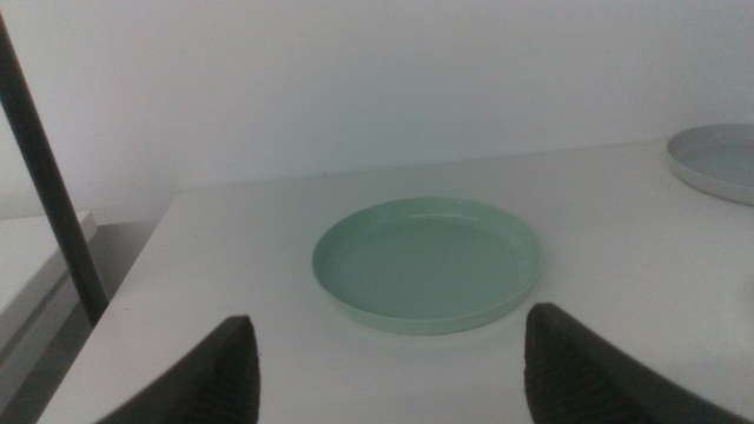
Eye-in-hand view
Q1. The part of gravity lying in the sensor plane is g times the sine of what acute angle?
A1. 64 deg

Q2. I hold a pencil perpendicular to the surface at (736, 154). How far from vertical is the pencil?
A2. 1 deg

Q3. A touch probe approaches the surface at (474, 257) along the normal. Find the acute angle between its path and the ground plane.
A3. 90 deg

